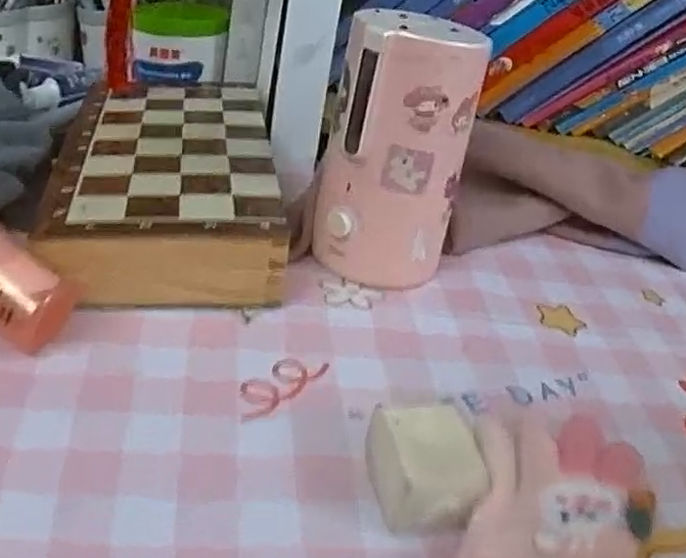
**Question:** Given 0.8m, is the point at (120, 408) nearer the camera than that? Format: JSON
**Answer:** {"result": true}

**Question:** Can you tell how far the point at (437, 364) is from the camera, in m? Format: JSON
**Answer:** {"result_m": 0.400}

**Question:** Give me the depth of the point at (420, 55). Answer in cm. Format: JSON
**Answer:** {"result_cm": 38.2}

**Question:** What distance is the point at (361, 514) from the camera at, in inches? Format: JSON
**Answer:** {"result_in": 11.8}

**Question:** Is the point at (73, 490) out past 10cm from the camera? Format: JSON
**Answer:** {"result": true}

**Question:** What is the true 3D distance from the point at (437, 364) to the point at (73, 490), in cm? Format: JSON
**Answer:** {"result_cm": 20.7}

